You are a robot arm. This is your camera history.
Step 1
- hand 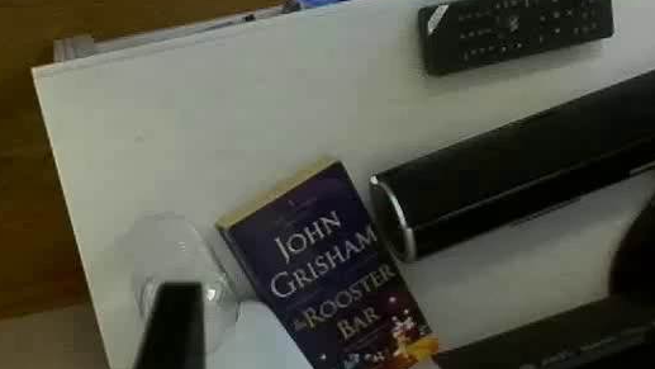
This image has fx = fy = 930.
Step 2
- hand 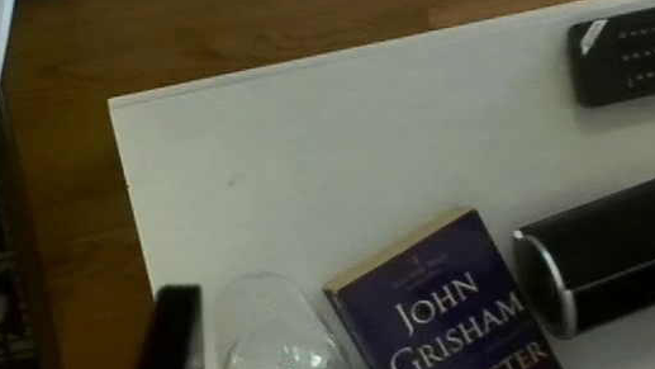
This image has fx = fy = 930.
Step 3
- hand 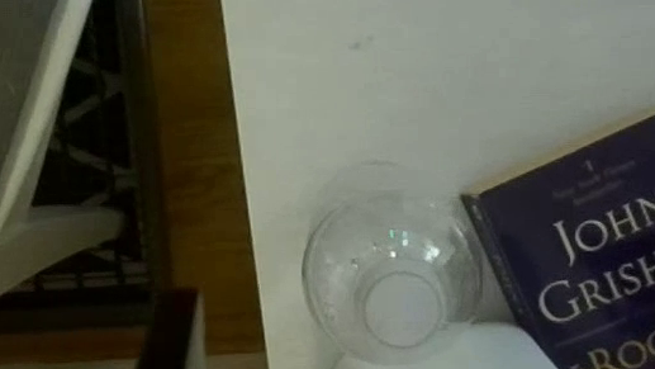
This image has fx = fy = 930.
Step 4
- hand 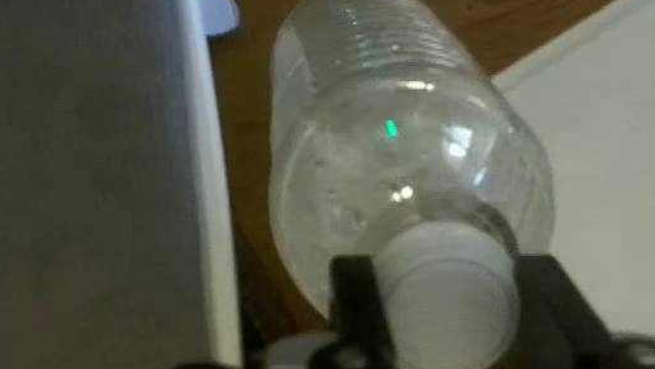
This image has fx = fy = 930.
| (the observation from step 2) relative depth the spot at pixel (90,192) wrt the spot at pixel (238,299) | 64.5 cm |
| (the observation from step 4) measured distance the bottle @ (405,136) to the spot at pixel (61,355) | 37.4 cm |
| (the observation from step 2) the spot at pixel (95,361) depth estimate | 124.8 cm |
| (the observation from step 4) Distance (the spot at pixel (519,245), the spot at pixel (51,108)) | 37.0 cm |
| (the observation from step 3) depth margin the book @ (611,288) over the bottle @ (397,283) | 16.5 cm |
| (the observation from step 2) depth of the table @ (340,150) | 60.6 cm |
